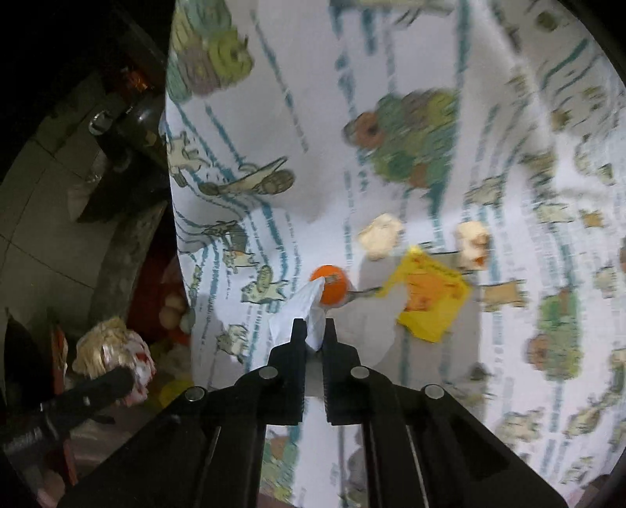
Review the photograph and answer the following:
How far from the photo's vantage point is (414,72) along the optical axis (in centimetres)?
7.3

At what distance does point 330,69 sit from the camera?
77 mm

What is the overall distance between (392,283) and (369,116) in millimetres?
108

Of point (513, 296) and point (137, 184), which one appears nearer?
point (513, 296)

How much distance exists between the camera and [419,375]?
12.8 centimetres

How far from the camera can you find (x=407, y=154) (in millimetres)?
118

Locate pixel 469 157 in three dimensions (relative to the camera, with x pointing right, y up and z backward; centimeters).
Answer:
(9.3, 6.3, -11.0)

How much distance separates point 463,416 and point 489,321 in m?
0.11

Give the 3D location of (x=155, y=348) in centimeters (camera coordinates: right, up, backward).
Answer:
(-30.6, -16.6, -37.1)

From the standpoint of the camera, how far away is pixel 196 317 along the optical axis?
0.20 m

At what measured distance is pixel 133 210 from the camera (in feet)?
1.38

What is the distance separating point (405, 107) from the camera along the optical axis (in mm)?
91

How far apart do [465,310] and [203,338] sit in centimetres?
21.2

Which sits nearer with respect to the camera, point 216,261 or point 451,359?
point 451,359

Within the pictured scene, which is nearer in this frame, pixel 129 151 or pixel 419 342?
pixel 419 342

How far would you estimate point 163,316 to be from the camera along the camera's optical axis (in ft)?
1.13

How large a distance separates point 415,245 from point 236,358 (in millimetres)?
164
